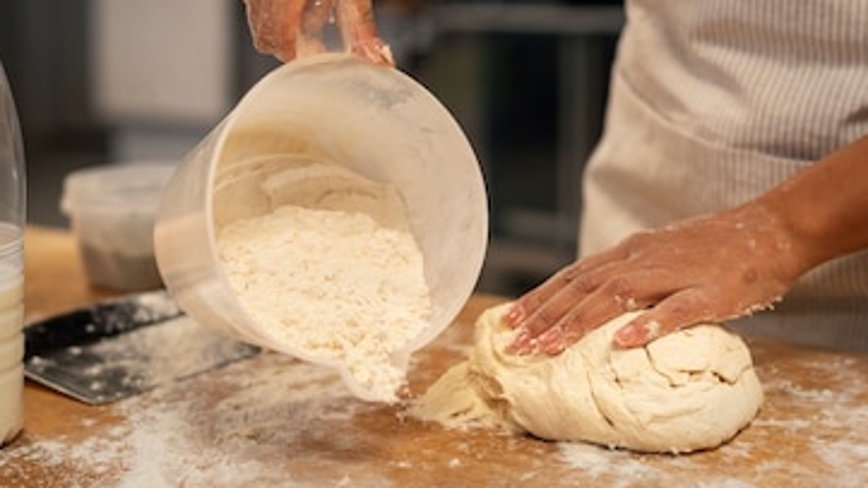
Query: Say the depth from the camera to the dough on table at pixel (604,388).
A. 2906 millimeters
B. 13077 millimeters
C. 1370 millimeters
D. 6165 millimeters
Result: C
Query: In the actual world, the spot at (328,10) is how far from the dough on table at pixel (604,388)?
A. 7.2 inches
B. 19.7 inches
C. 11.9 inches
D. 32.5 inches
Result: C
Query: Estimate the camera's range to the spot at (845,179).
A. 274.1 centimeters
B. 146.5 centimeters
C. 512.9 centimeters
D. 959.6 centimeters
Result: B
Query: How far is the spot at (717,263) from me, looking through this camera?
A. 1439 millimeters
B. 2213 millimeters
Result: A
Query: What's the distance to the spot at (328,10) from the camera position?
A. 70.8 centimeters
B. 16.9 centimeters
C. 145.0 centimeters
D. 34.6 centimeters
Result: C
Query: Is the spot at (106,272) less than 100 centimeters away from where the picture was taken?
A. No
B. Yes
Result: A
